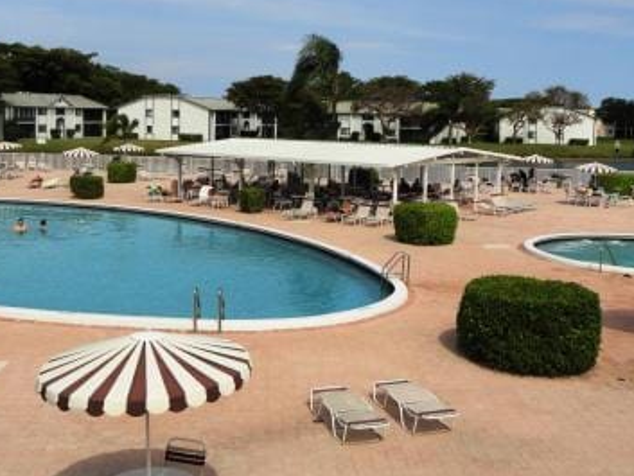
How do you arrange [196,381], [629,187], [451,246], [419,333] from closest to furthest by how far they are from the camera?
[196,381] < [419,333] < [451,246] < [629,187]

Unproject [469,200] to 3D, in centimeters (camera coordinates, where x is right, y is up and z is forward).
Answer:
(629, 157, 3243)

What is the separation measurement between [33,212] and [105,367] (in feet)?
86.6

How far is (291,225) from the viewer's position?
26.5 m

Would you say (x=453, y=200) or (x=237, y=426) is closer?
(x=237, y=426)

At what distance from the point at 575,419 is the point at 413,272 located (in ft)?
29.9

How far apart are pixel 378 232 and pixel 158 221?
341 inches

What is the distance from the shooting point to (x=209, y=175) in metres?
39.5

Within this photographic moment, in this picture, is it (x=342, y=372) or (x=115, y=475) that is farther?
(x=342, y=372)

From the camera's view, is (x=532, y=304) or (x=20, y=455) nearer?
(x=20, y=455)

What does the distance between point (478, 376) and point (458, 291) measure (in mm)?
5511

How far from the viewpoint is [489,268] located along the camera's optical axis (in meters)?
19.4

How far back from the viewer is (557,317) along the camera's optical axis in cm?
1118

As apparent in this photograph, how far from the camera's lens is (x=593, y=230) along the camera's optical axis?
26.4 m

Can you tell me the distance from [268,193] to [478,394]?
842 inches

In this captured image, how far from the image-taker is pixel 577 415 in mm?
10024

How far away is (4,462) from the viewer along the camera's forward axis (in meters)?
8.37

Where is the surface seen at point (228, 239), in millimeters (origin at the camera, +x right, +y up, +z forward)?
(-2845, -34, 25667)

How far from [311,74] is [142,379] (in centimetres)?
4736

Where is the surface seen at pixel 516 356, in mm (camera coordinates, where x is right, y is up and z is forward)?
(2850, -1677, 11468)

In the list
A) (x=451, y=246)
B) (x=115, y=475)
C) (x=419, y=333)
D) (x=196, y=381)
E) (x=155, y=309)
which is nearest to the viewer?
(x=196, y=381)

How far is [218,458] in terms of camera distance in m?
8.58

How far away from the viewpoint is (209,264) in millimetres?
21478
